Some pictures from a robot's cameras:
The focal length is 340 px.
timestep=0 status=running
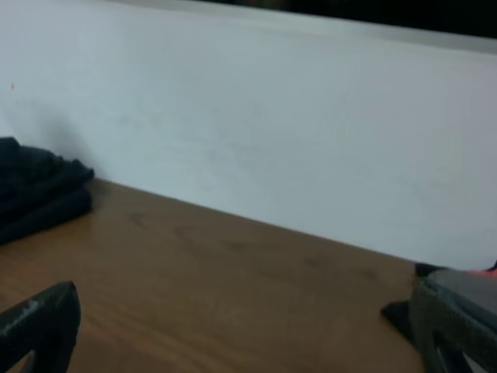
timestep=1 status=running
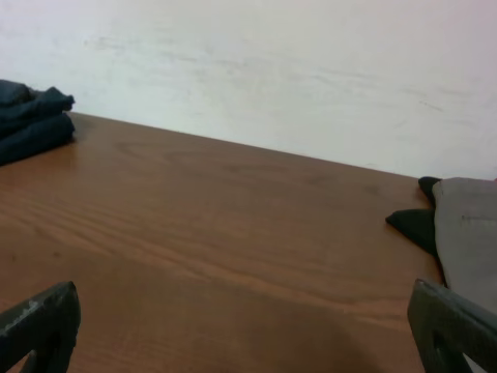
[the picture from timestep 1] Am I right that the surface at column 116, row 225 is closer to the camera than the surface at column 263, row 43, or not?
yes
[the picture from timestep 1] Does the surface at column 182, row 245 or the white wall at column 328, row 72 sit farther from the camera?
white wall at column 328, row 72
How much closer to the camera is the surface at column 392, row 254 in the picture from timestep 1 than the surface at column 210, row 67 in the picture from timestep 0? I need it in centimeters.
18.4
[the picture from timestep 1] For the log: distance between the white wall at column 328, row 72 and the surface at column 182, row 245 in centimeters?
36.1
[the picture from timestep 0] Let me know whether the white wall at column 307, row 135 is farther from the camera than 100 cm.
no
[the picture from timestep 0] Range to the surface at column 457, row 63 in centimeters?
49.1
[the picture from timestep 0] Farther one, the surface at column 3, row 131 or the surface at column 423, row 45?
surface at column 3, row 131
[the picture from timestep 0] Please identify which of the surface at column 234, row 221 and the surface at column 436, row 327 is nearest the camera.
surface at column 436, row 327
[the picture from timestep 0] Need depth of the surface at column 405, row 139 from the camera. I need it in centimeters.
54.2
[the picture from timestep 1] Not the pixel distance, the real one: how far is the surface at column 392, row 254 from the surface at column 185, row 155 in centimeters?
34.9
